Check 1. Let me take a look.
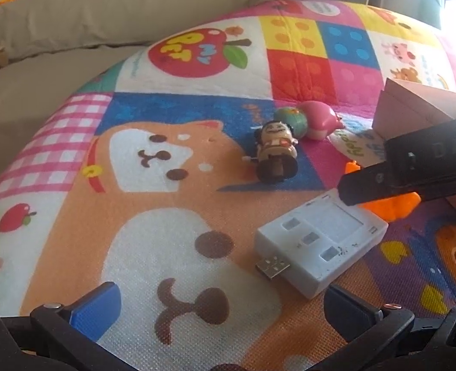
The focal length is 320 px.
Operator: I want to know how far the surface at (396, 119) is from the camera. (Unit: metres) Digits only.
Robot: 0.309
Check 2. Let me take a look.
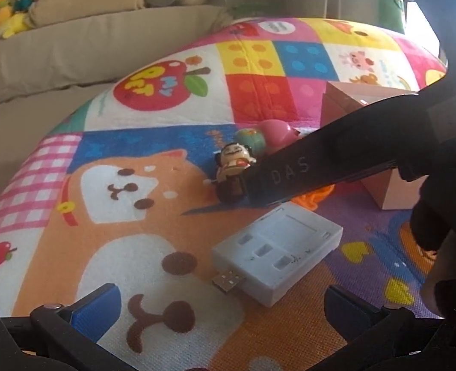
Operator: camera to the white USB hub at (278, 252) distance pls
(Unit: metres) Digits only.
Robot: 0.181
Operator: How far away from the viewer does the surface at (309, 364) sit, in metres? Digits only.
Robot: 0.134
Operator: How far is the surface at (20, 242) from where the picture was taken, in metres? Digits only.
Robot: 0.206
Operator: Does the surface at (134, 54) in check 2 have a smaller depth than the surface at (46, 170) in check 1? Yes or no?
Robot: no
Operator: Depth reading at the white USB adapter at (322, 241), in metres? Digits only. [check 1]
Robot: 0.171
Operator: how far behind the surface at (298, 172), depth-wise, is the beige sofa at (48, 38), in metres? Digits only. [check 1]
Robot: 0.759
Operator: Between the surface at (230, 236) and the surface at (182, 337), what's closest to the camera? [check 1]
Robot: surface at (182, 337)
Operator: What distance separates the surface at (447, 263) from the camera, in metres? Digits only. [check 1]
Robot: 0.182
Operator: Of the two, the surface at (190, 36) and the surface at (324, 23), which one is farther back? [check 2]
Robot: surface at (190, 36)
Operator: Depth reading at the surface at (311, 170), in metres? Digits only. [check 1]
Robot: 0.267
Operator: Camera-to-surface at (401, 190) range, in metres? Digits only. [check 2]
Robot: 0.241
